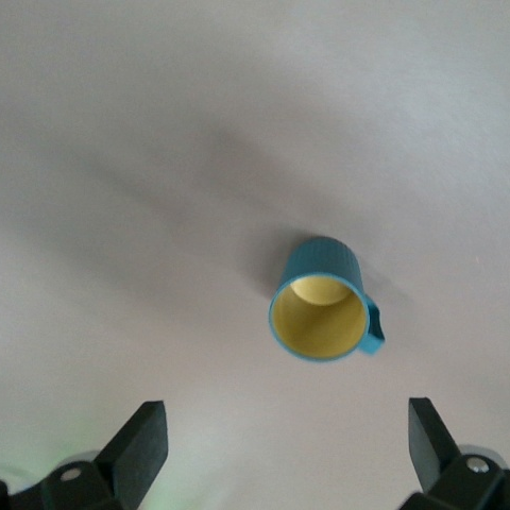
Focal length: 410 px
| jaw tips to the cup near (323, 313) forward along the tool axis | 239mm |
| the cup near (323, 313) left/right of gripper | right |
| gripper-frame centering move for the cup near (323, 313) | 21mm right, then 24mm down |
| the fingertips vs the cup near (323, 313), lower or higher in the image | lower |
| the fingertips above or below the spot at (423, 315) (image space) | below |
